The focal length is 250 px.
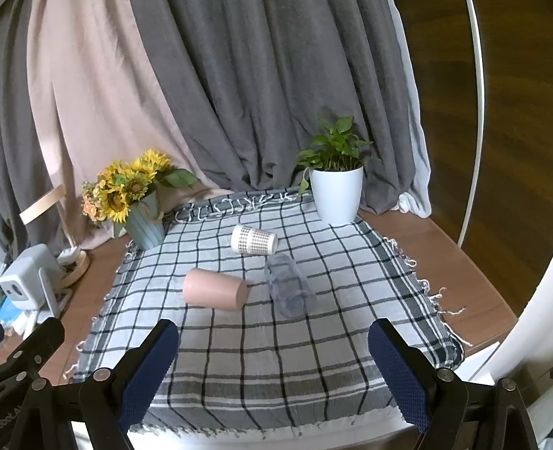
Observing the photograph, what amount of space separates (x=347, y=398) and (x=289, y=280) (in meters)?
0.259

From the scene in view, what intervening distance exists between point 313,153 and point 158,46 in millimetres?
548

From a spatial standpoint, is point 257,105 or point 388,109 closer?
point 388,109

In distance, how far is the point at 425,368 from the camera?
0.066 metres

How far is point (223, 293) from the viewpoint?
43.0cm

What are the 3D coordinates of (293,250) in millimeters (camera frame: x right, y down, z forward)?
(39, 59, 590)

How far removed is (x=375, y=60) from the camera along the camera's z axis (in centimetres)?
50.8

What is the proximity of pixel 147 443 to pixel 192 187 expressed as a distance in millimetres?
757

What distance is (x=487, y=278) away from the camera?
16.18 inches

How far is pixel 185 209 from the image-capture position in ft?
2.610

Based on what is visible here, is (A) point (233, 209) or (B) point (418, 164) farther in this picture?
(A) point (233, 209)

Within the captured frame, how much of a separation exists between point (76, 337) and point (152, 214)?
0.393 m

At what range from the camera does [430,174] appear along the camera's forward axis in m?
0.600

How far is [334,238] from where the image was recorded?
0.611 m

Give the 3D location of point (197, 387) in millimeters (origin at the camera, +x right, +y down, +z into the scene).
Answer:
(-121, 245, 316)

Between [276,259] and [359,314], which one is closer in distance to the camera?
[359,314]

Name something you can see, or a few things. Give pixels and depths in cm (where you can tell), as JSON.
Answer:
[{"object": "checked cloth", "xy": [331, 339], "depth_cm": 36.9}, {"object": "white potted plant", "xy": [336, 195], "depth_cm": 61.1}, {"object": "clear plastic cup", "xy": [290, 290]}, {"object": "pink cup", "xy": [215, 288], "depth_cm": 43.4}, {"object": "white patterned paper cup", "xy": [254, 239], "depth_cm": 56.5}, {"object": "sunflower vase", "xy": [144, 223], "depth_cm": 65.0}]

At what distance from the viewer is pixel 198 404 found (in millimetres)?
293
